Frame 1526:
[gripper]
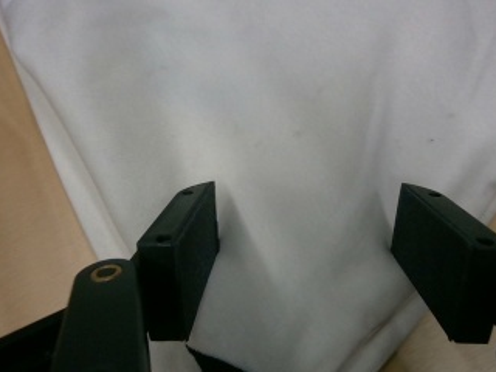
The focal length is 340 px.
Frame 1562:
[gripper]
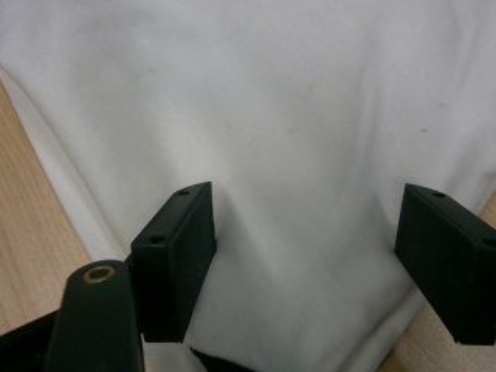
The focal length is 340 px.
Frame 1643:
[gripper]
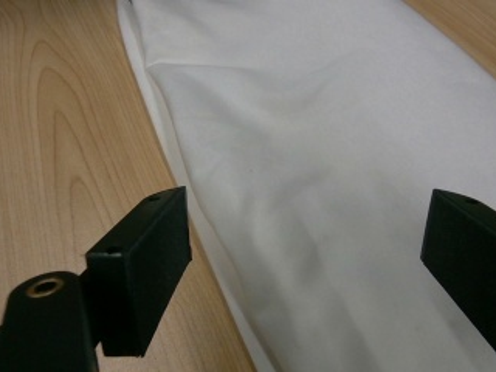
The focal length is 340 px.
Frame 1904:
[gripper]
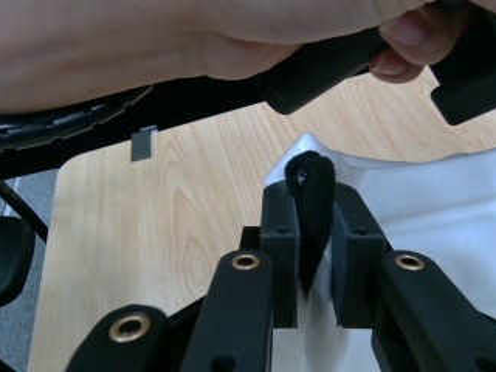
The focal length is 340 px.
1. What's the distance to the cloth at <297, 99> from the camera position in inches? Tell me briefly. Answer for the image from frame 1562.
Roughly 5.7in.
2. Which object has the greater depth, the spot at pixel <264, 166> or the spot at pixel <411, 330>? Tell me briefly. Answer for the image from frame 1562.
the spot at pixel <264, 166>
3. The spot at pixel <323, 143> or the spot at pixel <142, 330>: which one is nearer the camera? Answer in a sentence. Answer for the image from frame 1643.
The nearer one is the spot at pixel <142, 330>.
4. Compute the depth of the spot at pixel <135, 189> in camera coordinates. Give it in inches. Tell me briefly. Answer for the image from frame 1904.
Close to 13.3in.
